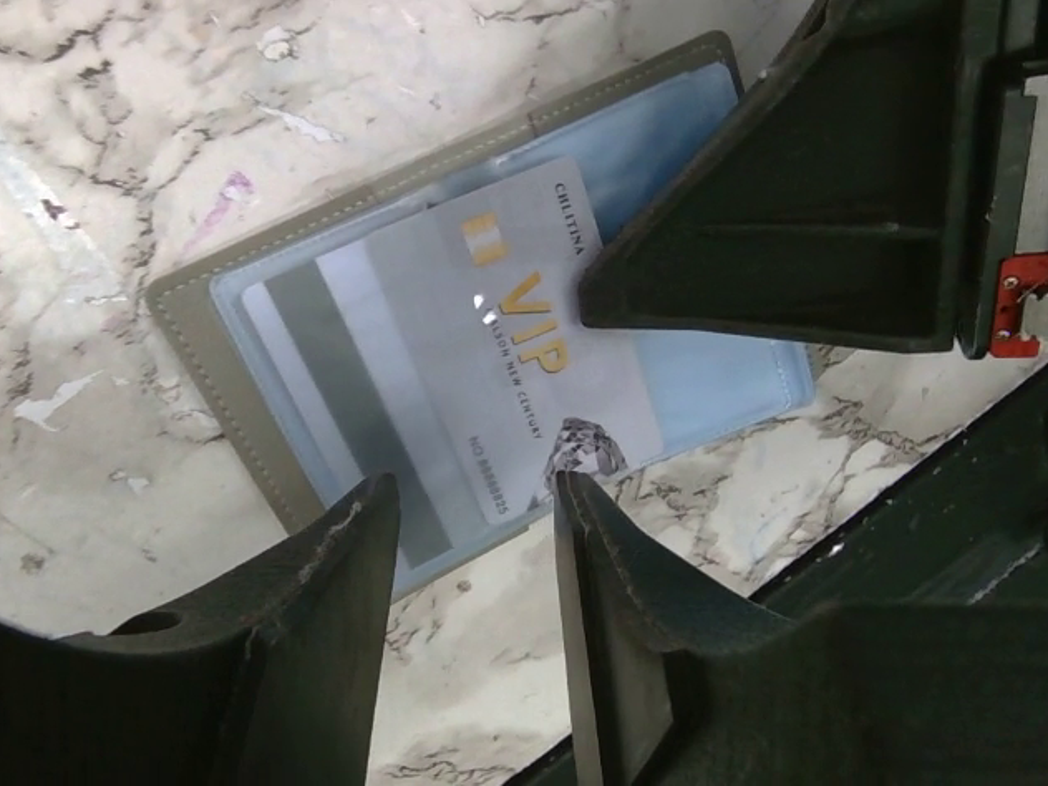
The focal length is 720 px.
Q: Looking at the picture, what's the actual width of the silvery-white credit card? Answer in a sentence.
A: It measures about 7.4 centimeters.
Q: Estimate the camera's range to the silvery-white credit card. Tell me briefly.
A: 18.7 centimeters, roughly.
